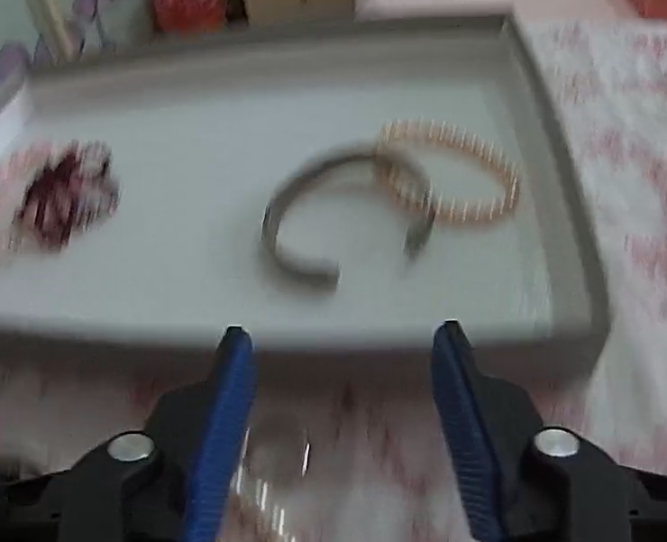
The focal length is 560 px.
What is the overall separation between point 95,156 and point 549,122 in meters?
0.23

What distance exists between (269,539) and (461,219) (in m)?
0.14

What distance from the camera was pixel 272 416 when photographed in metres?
0.17

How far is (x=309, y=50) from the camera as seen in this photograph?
29.6 centimetres

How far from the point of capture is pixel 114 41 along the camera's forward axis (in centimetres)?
171.8

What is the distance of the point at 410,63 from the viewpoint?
0.947 ft

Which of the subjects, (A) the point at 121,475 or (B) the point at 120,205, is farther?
(B) the point at 120,205

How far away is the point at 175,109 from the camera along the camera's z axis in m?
0.31

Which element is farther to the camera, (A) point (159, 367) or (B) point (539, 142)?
(B) point (539, 142)

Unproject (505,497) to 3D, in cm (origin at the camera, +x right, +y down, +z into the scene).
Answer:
(2.4, 3.3, 7.3)

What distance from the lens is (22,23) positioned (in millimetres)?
1256

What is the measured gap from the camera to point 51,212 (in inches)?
9.61

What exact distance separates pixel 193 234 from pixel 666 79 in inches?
10.52

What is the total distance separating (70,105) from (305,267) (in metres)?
0.23

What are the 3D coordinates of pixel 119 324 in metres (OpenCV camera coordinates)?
(-0.085, 0.023, 0.209)

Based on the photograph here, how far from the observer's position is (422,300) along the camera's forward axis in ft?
0.64

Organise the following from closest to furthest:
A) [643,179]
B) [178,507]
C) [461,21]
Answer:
1. [178,507]
2. [643,179]
3. [461,21]

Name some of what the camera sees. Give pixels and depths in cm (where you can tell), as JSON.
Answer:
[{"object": "grey metal open bangle", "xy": [335, 208]}, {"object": "blurred clear beaded strand", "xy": [269, 526]}, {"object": "shallow grey rectangular tray", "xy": [571, 191], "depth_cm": 18.0}]
